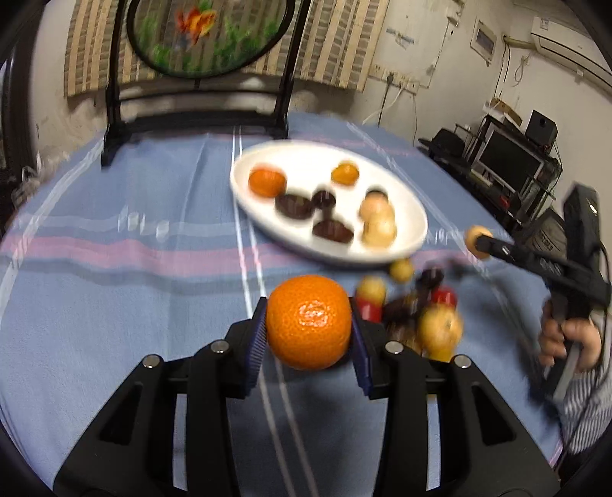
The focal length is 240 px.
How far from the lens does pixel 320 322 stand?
0.091 meters

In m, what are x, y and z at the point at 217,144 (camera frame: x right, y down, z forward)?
(-0.162, -0.179, 0.382)

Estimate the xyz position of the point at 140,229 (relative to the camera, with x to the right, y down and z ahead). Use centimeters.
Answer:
(-17.1, -1.3, 19.9)

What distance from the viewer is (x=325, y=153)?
0.373m

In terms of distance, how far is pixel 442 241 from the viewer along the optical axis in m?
0.299

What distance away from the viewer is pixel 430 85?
3.317ft

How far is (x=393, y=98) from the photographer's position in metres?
1.046

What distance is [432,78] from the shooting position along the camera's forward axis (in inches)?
38.55

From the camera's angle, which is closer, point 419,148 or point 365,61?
point 365,61

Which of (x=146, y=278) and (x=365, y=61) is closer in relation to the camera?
(x=146, y=278)

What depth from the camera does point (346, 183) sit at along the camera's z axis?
0.334m

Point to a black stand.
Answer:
(199, 96)

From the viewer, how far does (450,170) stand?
1.059 metres

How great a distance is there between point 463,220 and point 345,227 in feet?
0.900

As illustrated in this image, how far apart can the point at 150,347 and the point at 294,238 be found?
14.5 cm

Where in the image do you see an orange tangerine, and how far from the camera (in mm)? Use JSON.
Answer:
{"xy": [309, 322], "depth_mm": 91}

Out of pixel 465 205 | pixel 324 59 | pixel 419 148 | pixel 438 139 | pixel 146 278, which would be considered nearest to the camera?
pixel 146 278

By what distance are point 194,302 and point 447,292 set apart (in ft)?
0.756

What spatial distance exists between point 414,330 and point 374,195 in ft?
0.567

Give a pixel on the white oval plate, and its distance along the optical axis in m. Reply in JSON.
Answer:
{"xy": [268, 153], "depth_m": 0.327}
